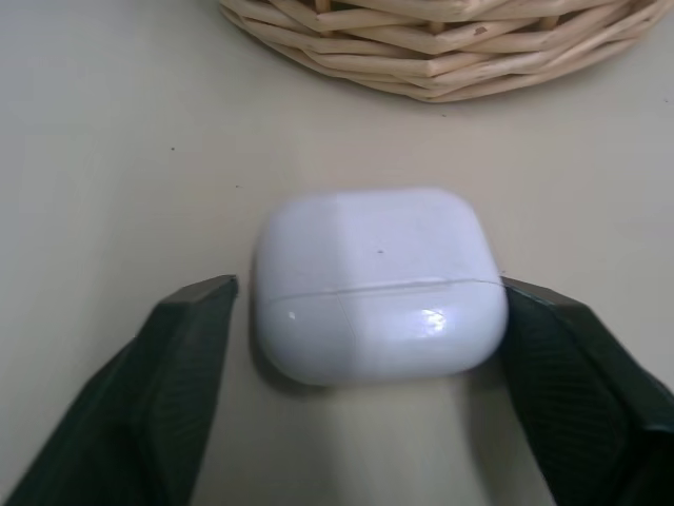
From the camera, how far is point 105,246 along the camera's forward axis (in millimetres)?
110

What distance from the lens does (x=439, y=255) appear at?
0.281 ft

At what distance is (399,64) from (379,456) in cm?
10.2

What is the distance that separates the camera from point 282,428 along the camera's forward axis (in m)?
0.088

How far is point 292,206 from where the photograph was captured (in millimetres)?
95

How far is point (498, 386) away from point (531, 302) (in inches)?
1.02

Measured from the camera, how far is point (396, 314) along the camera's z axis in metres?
0.078

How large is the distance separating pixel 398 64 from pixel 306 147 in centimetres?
3.6

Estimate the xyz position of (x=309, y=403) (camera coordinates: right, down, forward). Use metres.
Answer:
(-0.005, 0.033, 0.090)

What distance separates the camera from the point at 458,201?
0.098 metres

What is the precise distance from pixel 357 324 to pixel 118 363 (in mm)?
40

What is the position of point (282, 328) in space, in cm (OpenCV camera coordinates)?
(-0.9, 1.4, 8.0)

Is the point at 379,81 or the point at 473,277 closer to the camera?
the point at 473,277

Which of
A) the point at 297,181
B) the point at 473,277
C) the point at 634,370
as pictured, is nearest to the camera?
the point at 634,370

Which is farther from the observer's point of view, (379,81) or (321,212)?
(379,81)

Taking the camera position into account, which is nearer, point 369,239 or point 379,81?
point 369,239

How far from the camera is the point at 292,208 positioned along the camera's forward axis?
9.4 cm

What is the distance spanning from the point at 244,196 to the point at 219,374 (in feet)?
0.188

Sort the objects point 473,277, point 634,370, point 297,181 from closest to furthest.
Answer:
point 634,370 < point 473,277 < point 297,181

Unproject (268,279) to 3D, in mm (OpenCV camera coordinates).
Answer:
(-13, 6, 85)

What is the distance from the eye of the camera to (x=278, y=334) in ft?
0.262

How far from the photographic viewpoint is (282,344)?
80 millimetres
